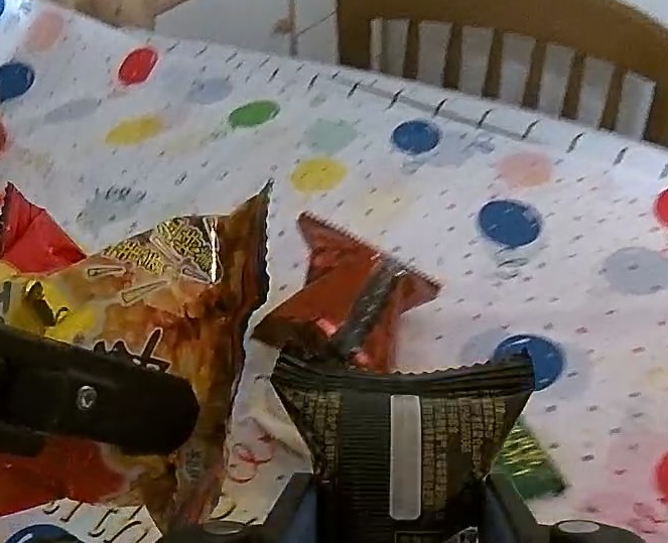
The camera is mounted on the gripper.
1. Can you tell how far pixel x=573, y=343 is from the camera in cm? Digits only.
39.9
2. Can you tell how far pixel x=303, y=23 is from the camera in cm? Digits only.
106.4
3. Can you tell how far pixel x=486, y=341 is from the camera in cm? Digits only.
40.2
